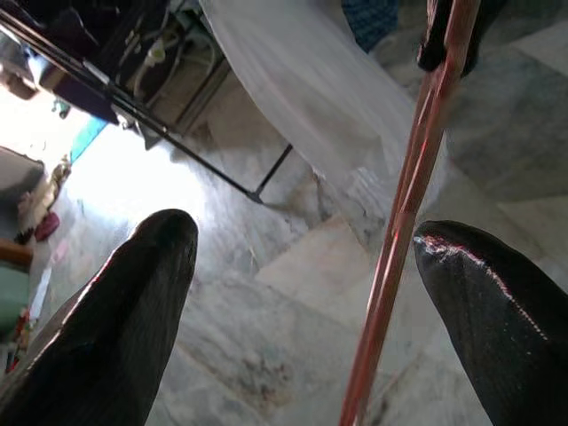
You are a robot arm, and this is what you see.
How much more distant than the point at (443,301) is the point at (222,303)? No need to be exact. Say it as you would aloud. one hundred five centimetres
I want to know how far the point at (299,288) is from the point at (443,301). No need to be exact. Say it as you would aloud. ninety-three centimetres
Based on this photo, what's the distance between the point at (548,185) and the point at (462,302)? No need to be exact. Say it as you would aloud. ninety-four centimetres
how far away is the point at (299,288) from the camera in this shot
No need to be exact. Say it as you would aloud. one hundred centimetres
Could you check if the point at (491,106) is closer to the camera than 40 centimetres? no
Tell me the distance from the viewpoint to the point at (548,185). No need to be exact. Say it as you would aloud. eighty-three centimetres
